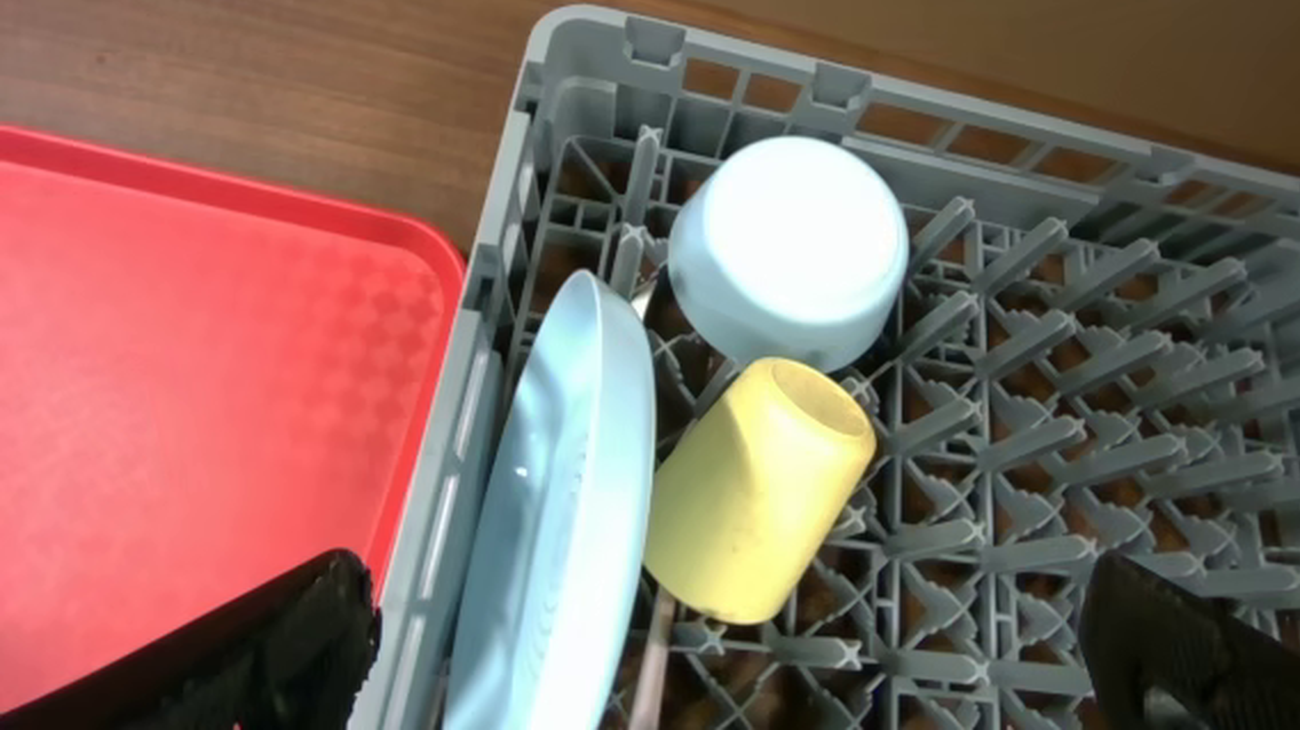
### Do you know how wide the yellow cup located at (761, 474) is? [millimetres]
64 millimetres

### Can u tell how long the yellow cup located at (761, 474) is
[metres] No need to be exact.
My estimate is 0.10 metres.

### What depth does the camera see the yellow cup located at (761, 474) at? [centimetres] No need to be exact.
About 26 centimetres from the camera.

